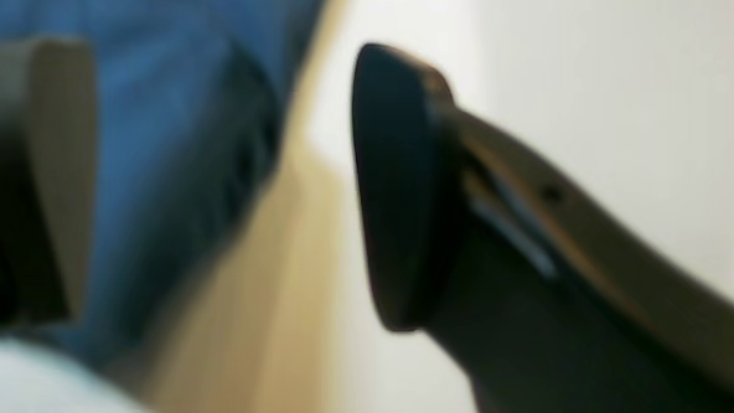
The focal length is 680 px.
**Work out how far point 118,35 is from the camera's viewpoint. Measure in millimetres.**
246 mm.

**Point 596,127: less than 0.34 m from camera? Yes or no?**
yes

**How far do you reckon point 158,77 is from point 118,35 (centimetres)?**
Straight line: 2.6 cm.

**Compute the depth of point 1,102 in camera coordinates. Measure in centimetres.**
I'd estimate 7.4 cm.

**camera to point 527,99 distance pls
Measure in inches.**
About 9.6 in.

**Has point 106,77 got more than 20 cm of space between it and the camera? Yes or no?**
yes

